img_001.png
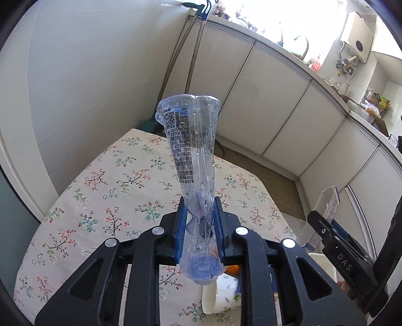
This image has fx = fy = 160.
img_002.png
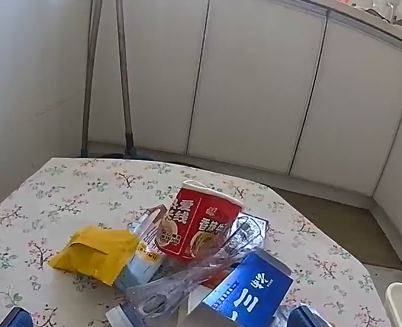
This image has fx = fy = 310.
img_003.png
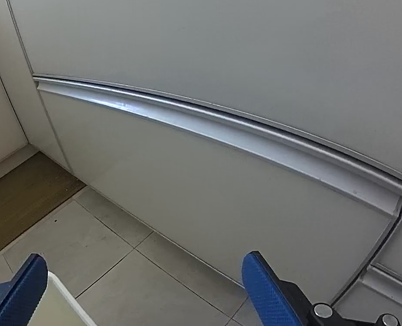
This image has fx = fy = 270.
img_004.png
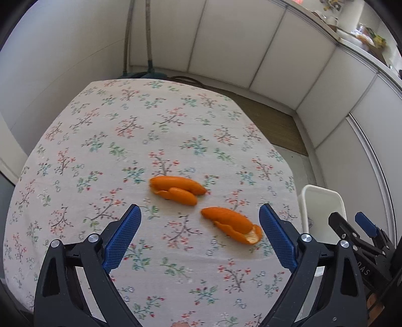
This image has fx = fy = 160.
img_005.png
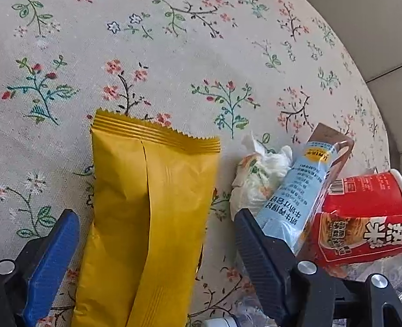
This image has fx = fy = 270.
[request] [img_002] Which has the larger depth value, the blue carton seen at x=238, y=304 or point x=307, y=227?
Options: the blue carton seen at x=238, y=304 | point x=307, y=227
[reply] point x=307, y=227
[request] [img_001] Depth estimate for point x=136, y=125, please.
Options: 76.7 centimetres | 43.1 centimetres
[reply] 76.7 centimetres
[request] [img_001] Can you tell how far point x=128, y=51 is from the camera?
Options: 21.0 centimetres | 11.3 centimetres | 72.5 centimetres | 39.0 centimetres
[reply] 39.0 centimetres
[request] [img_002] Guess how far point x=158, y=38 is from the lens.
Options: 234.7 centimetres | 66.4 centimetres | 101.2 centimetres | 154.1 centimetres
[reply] 101.2 centimetres
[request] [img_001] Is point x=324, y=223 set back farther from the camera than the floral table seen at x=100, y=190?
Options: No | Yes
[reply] No
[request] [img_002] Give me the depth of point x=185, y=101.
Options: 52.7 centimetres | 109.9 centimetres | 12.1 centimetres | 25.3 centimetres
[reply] 109.9 centimetres
